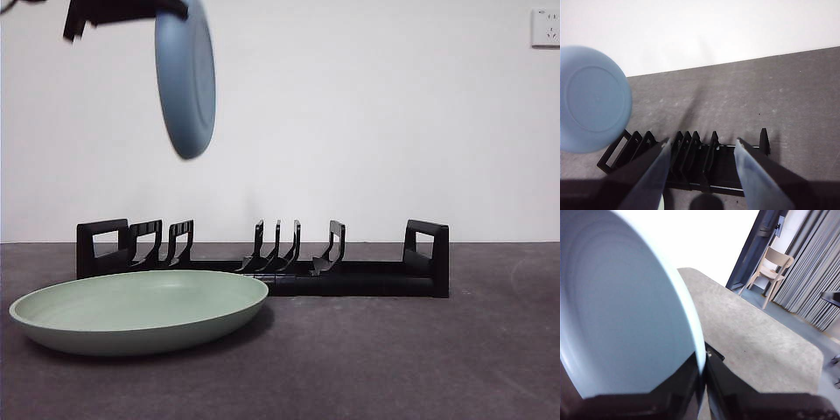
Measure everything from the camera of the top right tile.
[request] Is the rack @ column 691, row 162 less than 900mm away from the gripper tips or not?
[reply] yes
